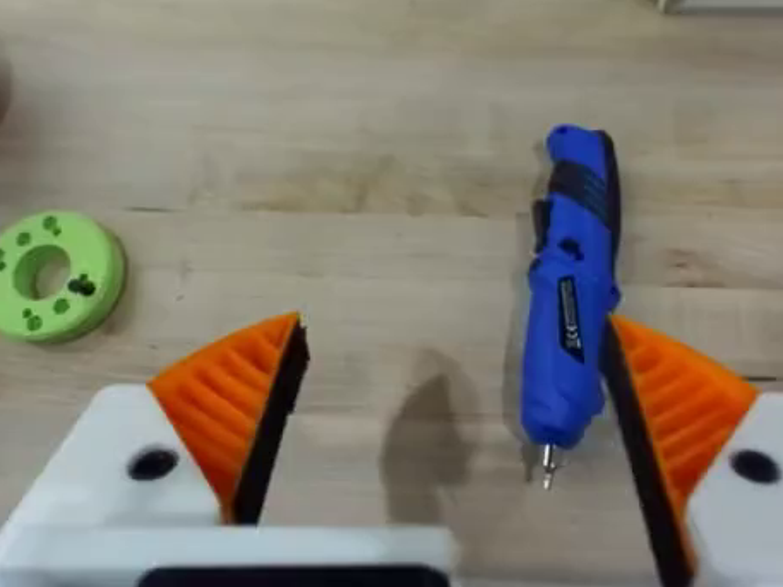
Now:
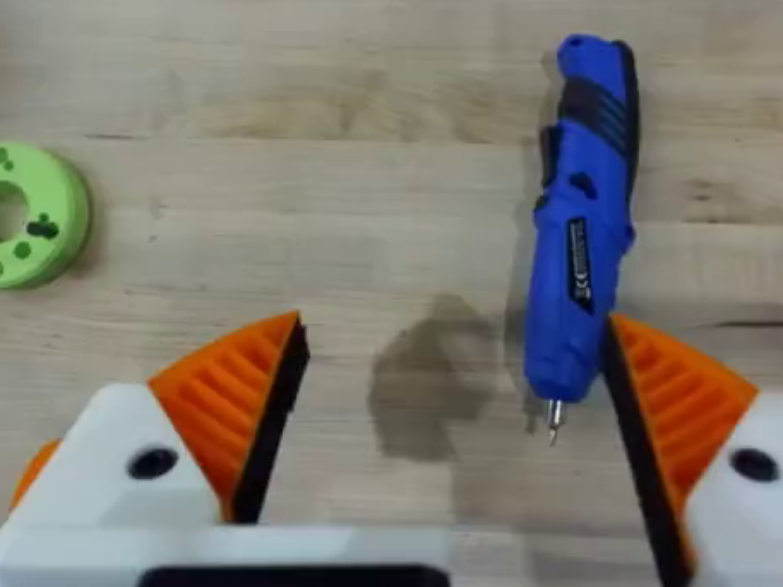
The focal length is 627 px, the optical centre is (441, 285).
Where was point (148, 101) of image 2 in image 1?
[184, 179]
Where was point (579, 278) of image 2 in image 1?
[570, 329]
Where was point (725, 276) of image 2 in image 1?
[706, 335]
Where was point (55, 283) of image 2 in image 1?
[86, 338]
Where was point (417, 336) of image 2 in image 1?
[420, 389]
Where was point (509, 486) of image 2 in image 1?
[509, 537]
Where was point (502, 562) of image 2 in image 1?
out of view
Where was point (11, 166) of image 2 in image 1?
[58, 232]
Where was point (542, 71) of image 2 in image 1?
[533, 156]
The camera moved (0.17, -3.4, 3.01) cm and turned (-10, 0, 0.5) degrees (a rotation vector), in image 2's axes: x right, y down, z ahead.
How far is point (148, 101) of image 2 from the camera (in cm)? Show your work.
In image 1: (184, 179)
Lens distortion: small
With the camera's turn undone = (184, 179) rotated by (10, 0, -0.5) degrees = (171, 64)
Disparity in y = 64 - 101 = -37 px
Pixels from centre = 64 - 285 = -221 px
Depth = (focal length · move down - pixels from centre · move ahead) / disparity = (627 · (-3.4) - (-221) · 3.01) / (-37) = (-2131.8 - (-665.21)) / (-37) = -1466.59 / (-37) = 39.6 cm
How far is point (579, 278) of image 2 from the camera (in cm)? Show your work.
In image 1: (570, 329)
Lens distortion: small
With the camera's turn undone = (570, 329) rotated by (10, 0, -0.5) degrees = (570, 218)
Disparity in y = 218 - 278 = -60 px
Pixels from centre = 218 - 285 = -67 px
Depth = (focal length · move down - pixels from centre · move ahead) / disparity = (627 · (-3.4) - (-67) · 3.01) / (-60) = (-2131.8 - (-201.67)) / (-60) = -1930.13 / (-60) = 32.2 cm
